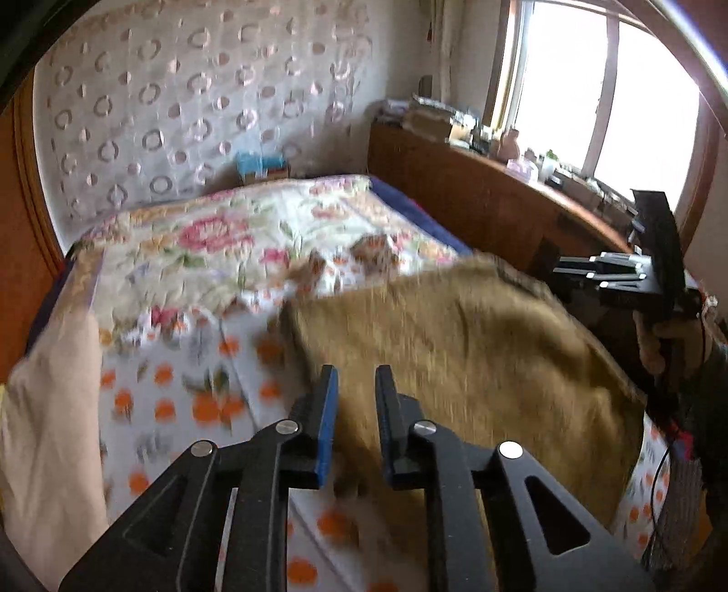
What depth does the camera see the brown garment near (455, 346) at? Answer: 25.2cm
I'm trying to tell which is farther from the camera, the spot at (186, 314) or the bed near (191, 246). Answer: the bed near (191, 246)
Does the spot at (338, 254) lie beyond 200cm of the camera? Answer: no
